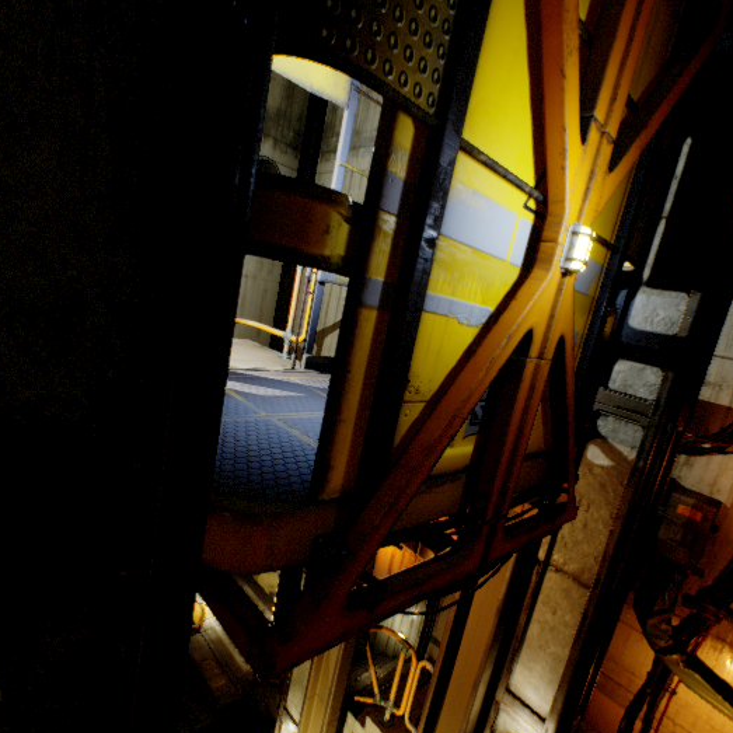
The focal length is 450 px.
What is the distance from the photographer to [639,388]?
3.42m

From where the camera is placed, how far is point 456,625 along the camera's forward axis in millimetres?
4362

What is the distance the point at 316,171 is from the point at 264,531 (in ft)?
35.7

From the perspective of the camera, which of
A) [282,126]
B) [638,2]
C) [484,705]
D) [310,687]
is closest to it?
[638,2]

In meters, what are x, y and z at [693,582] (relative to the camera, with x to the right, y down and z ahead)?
(3.96, 2.62, 5.12)

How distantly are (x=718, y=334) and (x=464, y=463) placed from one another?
2.65m

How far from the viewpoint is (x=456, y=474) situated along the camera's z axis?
2.17 meters

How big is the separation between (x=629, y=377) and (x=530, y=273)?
80.7 inches

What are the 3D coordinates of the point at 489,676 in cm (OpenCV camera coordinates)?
(121, 303, 416)

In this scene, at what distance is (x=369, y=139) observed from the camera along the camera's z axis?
31.9ft

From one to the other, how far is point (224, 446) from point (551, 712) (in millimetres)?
3754

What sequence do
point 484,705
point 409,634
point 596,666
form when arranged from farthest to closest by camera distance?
point 409,634 → point 484,705 → point 596,666

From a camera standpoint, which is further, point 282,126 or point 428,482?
point 282,126

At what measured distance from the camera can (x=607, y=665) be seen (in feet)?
18.8

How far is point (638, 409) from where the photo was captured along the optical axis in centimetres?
337

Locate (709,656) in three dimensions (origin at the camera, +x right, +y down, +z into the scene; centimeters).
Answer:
(407, 344, 494)

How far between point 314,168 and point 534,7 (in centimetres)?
1003

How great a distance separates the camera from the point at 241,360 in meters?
5.43

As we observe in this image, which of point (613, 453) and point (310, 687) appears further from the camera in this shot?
point (310, 687)

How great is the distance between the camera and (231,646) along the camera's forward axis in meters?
9.97

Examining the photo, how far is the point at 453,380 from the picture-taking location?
1847mm

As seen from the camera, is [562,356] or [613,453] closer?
[562,356]

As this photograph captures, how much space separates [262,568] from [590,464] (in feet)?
10.2
